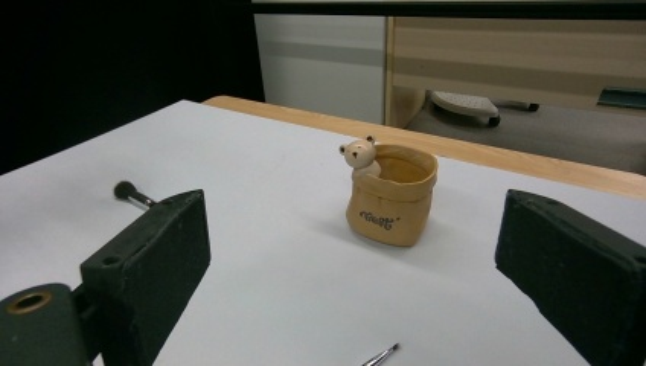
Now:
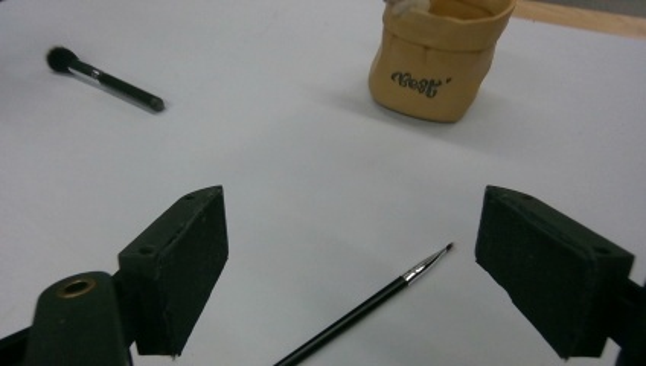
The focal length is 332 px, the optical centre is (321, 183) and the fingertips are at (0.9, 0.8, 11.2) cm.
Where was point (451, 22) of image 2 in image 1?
[393, 183]
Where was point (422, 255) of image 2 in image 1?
[375, 350]
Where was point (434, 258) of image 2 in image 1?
[383, 356]
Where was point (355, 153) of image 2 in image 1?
[333, 269]
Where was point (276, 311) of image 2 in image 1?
out of view
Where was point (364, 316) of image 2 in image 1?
out of view
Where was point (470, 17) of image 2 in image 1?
[405, 181]
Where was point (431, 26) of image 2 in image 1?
[380, 185]
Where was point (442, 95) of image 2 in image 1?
[396, 228]
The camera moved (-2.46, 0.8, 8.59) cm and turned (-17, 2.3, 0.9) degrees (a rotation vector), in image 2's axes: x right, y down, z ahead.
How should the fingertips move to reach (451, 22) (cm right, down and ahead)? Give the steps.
In image 1: (393, 183)
Lens distortion: small
With the camera's turn undone = (393, 183) rotated by (17, -2.3, -0.9) degrees = (381, 81)
Shift in x = 381 - 451 = -70 px
Pixels from centre = 381 - 321 = 60 px
Depth = (focal length · move right - pixels from centre · move ahead) / shift = (332 · (-2.46) - 60 · 8.59) / (-70) = (-816.72 - 515.4) / (-70) = -1332.12 / (-70) = 19.0 cm
Right of the camera = (x - centre x) · depth / focal length = (451 - 321) · 19.0 / 332 = 7.4 cm
Down from the camera = (y - centre y) · depth / focal length = (22 - 183) · 19.0 / 332 = -9.2 cm
From the fingertips = (right, down, depth) - fingertips = (7.4, -9.2, 19.0) - (0.9, 0.8, 11.2) = (6.5, -10.0, 7.8) cm
Would closing now pinch that exact spot? no
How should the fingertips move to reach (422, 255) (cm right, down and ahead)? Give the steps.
In image 1: (375, 350)
Lens distortion: small
With the camera's turn undone = (375, 350) rotated by (17, -2.3, -0.9) degrees = (359, 239)
Shift in x = 359 - 422 = -63 px
Pixels from centre = 359 - 321 = 38 px
Depth = (focal length · move right - pixels from centre · move ahead) / shift = (332 · (-2.46) - 38 · 8.59) / (-63) = (-816.72 - 326.42) / (-63) = -1143.14 / (-63) = 18.1 cm
Right of the camera = (x - centre x) · depth / focal length = (422 - 321) · 18.1 / 332 = 5.5 cm
Down from the camera = (y - centre y) · depth / focal length = (255 - 183) · 18.1 / 332 = 3.9 cm
From the fingertips = (right, down, depth) - fingertips = (5.5, 3.9, 18.1) - (0.9, 0.8, 11.2) = (4.6, 3.1, 6.9) cm
Would closing now pinch that exact spot? no
